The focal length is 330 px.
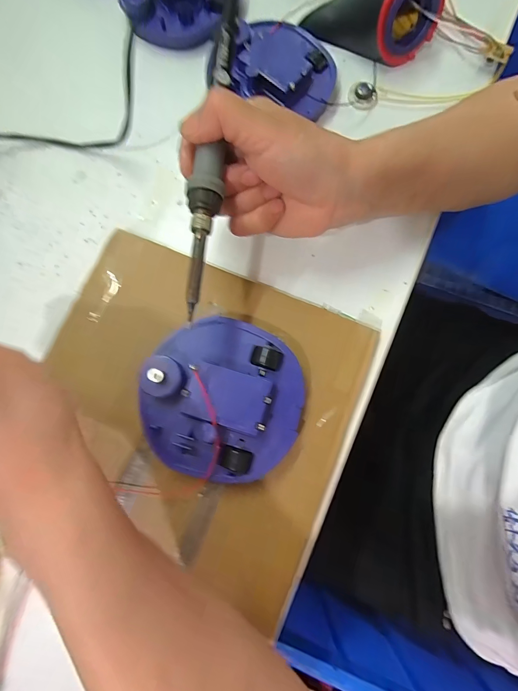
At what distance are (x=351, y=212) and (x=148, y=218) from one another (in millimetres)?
166

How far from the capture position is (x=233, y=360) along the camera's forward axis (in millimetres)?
231

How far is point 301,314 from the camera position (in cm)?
25.2

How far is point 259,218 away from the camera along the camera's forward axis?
0.21 m

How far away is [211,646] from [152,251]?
244mm

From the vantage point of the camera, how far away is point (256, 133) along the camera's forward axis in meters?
0.18

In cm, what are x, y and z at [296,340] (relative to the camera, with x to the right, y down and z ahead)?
(2.8, -0.4, 24.9)

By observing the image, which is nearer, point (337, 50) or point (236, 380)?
point (236, 380)

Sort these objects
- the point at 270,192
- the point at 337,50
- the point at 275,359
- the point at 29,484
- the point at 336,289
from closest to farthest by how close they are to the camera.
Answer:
the point at 29,484, the point at 270,192, the point at 275,359, the point at 336,289, the point at 337,50

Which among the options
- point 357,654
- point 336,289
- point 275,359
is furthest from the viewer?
point 357,654

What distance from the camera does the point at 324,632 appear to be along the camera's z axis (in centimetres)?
40.4

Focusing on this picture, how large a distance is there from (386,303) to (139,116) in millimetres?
329

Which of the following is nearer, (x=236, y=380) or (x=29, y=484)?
(x=29, y=484)

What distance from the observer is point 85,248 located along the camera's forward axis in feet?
0.88

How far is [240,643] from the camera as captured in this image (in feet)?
0.52

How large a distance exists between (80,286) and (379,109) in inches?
11.92

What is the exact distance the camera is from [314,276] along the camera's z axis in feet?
0.87

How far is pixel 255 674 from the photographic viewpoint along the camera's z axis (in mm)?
156

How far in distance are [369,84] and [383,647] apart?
649 mm

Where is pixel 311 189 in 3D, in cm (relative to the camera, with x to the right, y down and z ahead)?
(3.1, -9.3, 19.3)

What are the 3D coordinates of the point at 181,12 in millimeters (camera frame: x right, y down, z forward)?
(-68, -295, 284)

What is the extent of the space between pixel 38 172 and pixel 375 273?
296 millimetres

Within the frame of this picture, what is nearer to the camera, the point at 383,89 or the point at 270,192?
the point at 270,192
